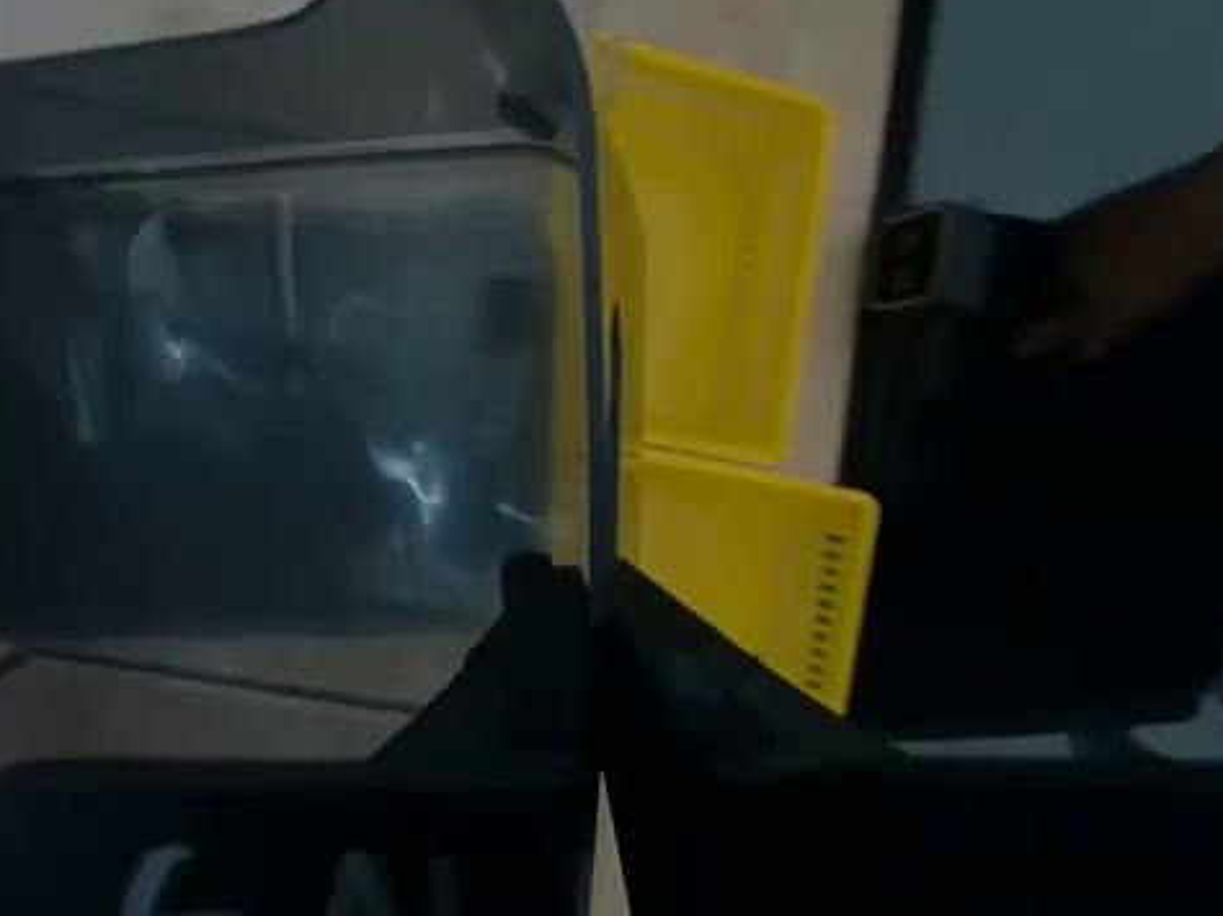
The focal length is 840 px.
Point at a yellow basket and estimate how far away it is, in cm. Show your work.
Location: (721, 138)
Edge pixels: (712, 68), (712, 455)
Size in the image = 455 - 68 = 387 px
True size ≈ 17.0 cm
Depth = focal length · true size / size in the image = 840 · 17.0 / 387 = 36.9 cm
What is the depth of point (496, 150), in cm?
16.0
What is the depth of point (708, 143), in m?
0.388
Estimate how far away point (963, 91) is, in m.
0.450
